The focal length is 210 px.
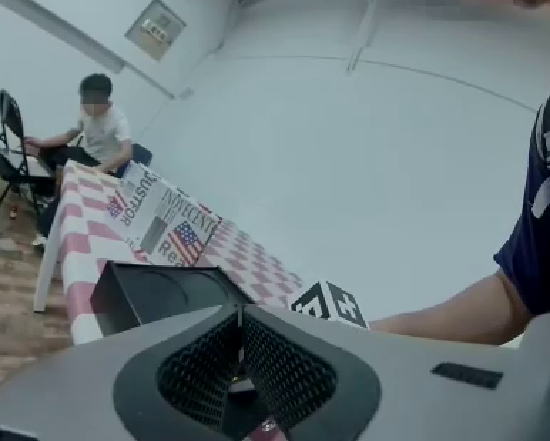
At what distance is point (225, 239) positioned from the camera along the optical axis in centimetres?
94.5

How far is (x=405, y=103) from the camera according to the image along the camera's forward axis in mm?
1039

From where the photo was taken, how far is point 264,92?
4.909ft

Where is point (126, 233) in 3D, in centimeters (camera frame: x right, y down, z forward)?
(-33.5, 3.6, 41.8)

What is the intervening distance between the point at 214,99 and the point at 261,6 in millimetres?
1424

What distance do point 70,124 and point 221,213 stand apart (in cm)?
190.3

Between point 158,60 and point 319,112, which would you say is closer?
point 319,112

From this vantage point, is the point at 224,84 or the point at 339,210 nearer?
the point at 339,210

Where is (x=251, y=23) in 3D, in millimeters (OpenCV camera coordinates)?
(-179, -2177, 1817)

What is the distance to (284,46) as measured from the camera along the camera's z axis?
59.58 inches

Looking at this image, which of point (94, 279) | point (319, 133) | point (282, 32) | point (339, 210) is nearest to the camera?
point (94, 279)

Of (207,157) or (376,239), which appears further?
(207,157)

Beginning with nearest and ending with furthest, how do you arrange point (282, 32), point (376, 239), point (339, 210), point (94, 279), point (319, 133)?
point (94, 279) < point (376, 239) < point (339, 210) < point (319, 133) < point (282, 32)

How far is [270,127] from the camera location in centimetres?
139.8

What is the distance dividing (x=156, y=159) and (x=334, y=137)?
173.9 centimetres

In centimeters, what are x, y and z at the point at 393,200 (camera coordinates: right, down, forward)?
(57.9, -8.7, 100.4)

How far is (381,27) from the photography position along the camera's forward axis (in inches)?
46.35

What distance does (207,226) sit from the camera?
0.411 meters

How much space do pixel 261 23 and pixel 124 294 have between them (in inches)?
104.00

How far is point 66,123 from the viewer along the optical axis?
140.6cm

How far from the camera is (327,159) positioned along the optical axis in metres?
1.187

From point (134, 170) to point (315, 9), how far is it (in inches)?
86.32

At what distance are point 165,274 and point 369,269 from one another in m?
0.936
